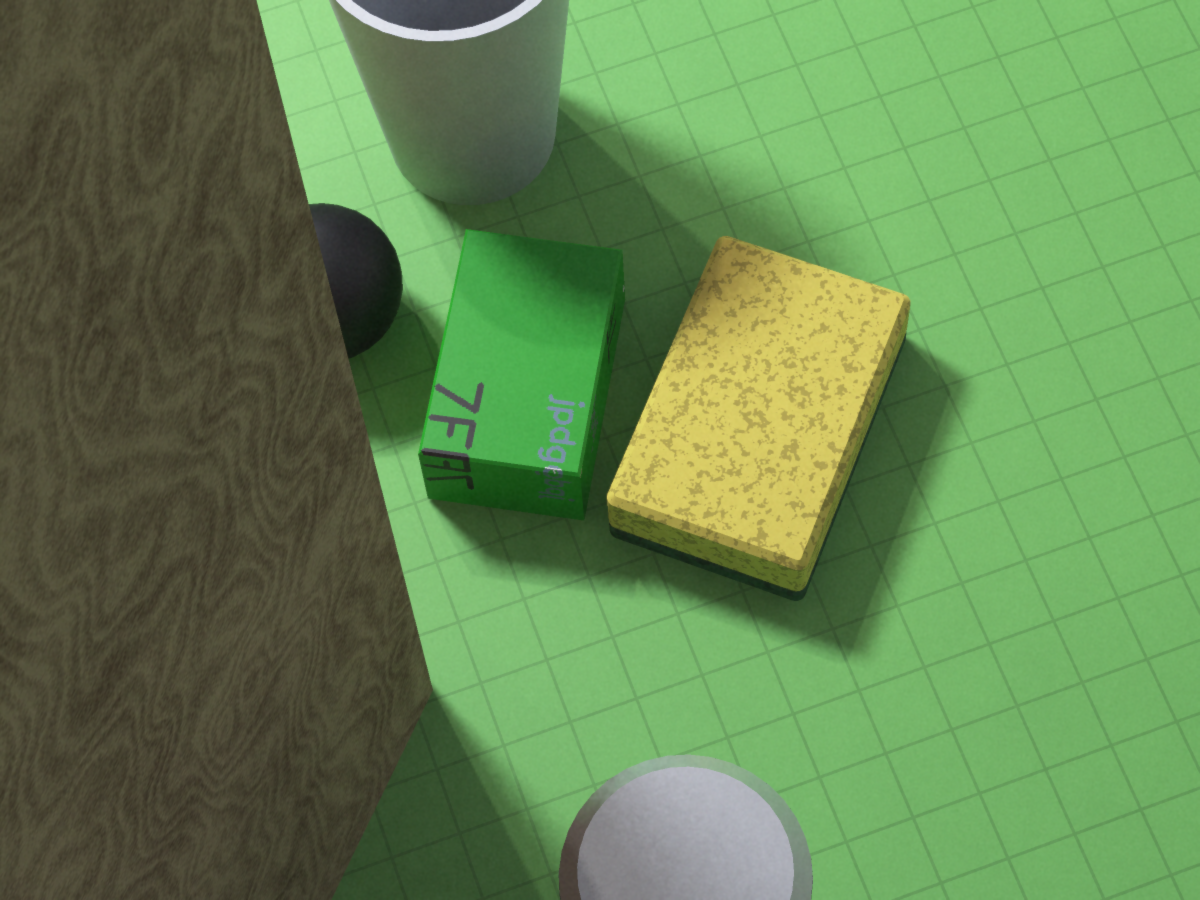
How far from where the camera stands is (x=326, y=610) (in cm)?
62.7

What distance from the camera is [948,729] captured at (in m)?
0.744

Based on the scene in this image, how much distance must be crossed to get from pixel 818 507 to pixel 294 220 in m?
0.263

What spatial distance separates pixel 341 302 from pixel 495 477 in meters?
0.062

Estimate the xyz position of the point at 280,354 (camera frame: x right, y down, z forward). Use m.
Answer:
(-0.060, -0.018, 0.534)

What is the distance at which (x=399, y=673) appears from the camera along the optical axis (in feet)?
2.335

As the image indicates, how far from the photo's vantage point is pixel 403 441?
2.571ft

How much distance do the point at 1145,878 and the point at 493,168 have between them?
260mm

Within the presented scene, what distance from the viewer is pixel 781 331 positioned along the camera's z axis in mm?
766

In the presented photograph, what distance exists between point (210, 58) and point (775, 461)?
32.7 cm

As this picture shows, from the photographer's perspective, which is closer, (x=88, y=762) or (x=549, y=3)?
(x=88, y=762)

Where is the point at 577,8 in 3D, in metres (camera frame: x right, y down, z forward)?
(-0.007, -0.130, 0.840)

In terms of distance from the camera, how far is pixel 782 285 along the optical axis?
0.772 m

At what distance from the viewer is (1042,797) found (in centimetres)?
73.6

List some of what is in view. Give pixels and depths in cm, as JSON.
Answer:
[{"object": "box", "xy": [523, 374], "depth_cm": 75.7}]

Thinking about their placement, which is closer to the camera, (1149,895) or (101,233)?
(101,233)

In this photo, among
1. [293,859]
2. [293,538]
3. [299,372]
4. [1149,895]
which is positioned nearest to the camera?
[299,372]

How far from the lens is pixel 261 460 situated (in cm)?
54.6
